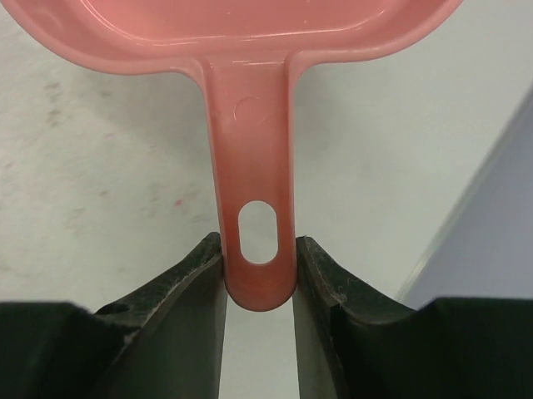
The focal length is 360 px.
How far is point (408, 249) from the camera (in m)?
0.378
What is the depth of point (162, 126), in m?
0.261
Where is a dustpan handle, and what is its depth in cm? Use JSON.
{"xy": [246, 86], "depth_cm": 11.5}
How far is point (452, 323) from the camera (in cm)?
3.4
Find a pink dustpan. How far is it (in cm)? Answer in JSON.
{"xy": [116, 45], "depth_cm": 12.4}
